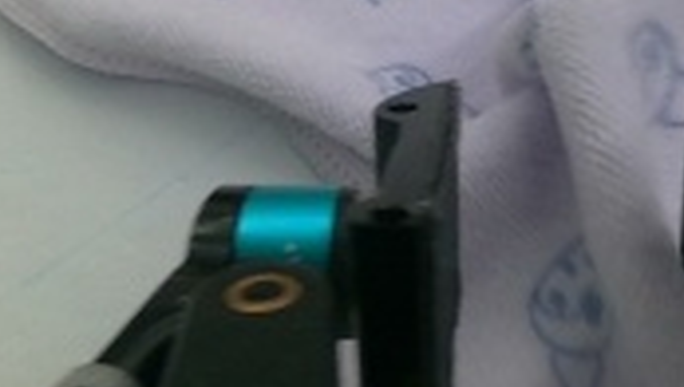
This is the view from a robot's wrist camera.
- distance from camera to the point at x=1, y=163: 17.9 centimeters.
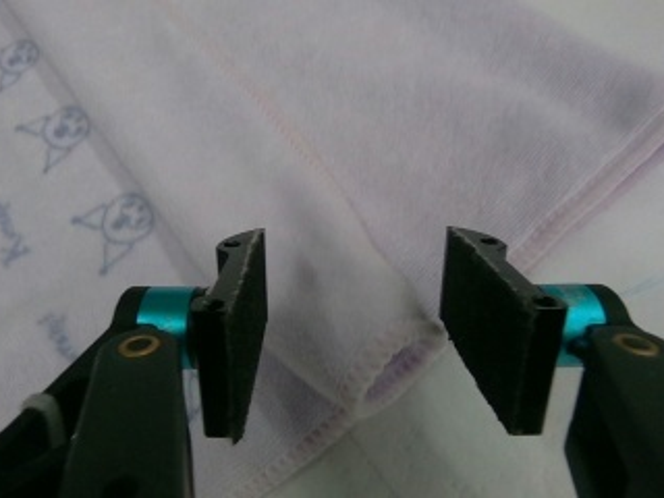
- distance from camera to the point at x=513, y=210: 12.0 centimeters.
